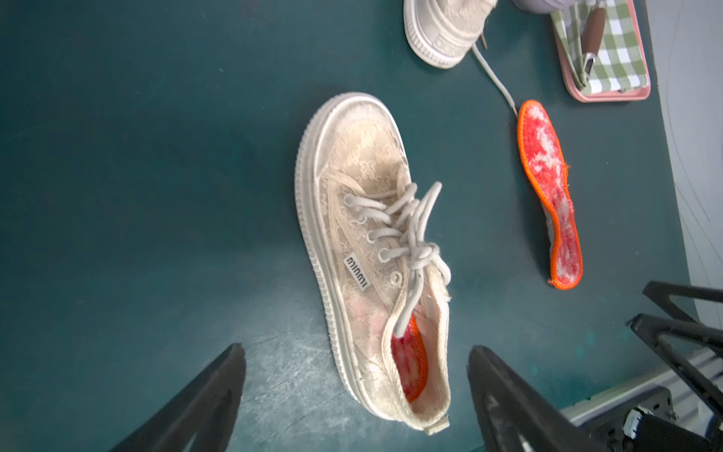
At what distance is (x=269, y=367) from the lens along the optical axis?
0.661 feet

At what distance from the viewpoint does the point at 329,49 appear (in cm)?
24.6

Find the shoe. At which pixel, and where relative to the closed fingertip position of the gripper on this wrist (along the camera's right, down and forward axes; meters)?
(364, 243), offset (0.003, -0.037, 0.076)

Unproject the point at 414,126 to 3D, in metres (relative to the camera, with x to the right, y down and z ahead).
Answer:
(0.059, -0.095, 0.271)

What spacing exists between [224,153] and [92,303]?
0.129 meters

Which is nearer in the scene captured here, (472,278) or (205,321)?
(205,321)

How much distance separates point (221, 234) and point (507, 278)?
0.303 meters

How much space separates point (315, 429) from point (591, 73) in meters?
0.561

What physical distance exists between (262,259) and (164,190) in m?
0.086

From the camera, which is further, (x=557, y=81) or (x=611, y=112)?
(x=611, y=112)

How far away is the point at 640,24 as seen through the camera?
0.462 metres

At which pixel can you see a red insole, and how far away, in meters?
[408,365], 0.187 meters

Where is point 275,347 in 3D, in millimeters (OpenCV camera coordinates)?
(-67, 96, 204)

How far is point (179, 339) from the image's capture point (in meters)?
0.183

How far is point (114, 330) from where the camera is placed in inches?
6.74

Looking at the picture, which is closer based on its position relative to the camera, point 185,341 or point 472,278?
point 185,341

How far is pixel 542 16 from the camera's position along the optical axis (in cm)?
36.6

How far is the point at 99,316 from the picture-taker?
0.555 feet

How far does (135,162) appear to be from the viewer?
0.604ft
